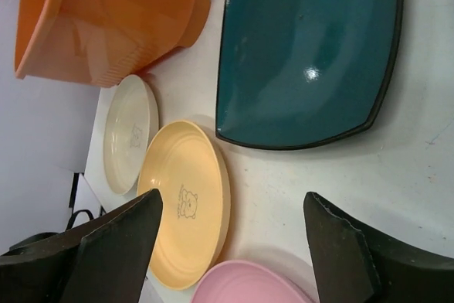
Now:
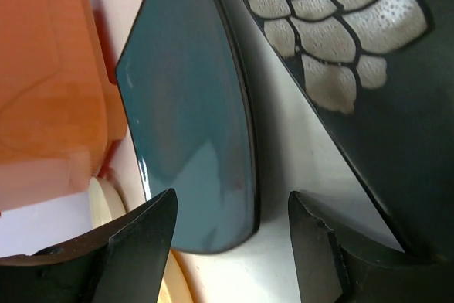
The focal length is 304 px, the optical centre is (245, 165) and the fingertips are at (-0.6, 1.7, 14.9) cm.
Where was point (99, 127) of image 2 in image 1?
[169, 25]
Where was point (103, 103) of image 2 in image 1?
[192, 5]
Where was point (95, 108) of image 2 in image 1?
[177, 5]
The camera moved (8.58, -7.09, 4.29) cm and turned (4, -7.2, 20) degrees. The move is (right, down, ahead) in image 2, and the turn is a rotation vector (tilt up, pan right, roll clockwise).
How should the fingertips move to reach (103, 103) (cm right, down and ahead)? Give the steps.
Same point in image 1: (192, 5)
Lens distortion: small
Without the rotation = (192, 5) rotated by (-4, 7.2, -20) degrees = (186, 54)
Disparity in x = 186 - 103 = 83 px
Pixels from centre = 186 - 245 = -59 px
Depth = (focal length · move right - pixels from centre · move ahead) / disparity = (304 · 8.58 - (-59) · 4.29) / 83 = (2608.32 - (-253.11)) / 83 = 2861.43 / 83 = 34.5 cm
Right of the camera ≈ -16.3 cm
Down from the camera ≈ -7.1 cm
Offset = (right, down, depth) - fingertips = (-16.3, -7.1, 34.5) - (-0.6, 1.7, 14.9) = (-15.7, -8.8, 19.6) cm
Would the fingertips close on that exact spot? no
